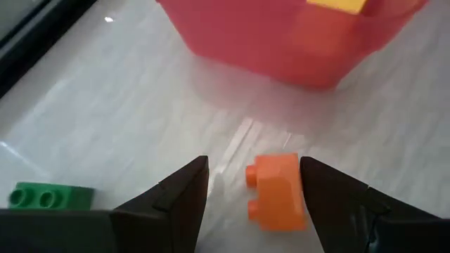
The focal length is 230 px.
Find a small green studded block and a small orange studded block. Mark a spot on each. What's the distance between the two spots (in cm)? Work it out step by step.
Small green studded block: pixel (48, 195), depth: about 11.4 cm
Small orange studded block: pixel (276, 191), depth: about 9.6 cm
Gap in the image plane: about 11.2 cm
Depth gap = 11.4 - 9.6 = 1.8 cm
Total distance = sqrt(gap in the image plane^2 + depth gap^2) = sqrt(11.2^2 + 1.8^2) = 11.3 cm
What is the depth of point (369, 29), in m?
0.08
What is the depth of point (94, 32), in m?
0.17
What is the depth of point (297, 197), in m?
0.09
